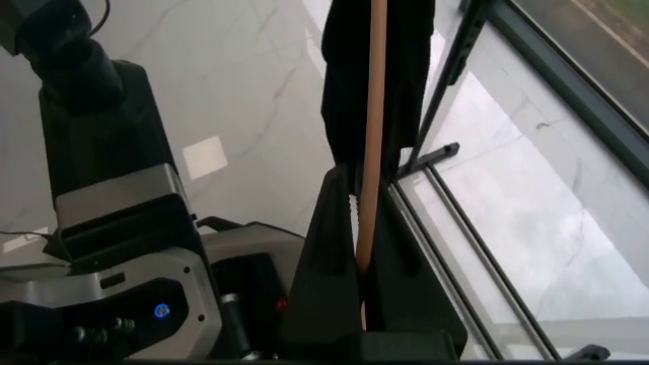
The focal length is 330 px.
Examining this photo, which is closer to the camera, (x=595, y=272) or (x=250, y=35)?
(x=595, y=272)

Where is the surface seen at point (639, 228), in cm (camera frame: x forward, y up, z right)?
(115.0, -16.5, 112.7)

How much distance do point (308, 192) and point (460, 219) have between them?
0.56m

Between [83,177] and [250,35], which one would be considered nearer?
[83,177]

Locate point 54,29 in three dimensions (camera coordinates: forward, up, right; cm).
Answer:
(35.9, 16.9, -29.7)

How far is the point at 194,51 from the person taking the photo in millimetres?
1489

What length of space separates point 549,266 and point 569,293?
3.90 inches

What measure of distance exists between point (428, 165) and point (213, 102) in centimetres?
90.9

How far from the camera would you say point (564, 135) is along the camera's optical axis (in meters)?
1.31

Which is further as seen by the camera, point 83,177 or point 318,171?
point 318,171

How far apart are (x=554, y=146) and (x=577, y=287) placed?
0.54 meters

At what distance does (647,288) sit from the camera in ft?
3.50

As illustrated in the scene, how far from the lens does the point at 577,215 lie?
3.850ft

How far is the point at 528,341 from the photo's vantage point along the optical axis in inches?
40.08

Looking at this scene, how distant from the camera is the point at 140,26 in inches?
60.76

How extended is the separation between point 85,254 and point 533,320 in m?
1.21

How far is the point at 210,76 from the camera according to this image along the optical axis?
142.9cm

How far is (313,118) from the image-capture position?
135.6 cm

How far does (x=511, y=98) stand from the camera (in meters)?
1.39

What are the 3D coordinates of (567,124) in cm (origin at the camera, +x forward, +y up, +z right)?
(133.0, 23.9, 100.5)

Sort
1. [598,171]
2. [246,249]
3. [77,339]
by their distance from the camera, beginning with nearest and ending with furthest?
[77,339], [246,249], [598,171]

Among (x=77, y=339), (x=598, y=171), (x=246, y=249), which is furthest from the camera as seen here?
(x=598, y=171)

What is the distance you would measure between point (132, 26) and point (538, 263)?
1.98m
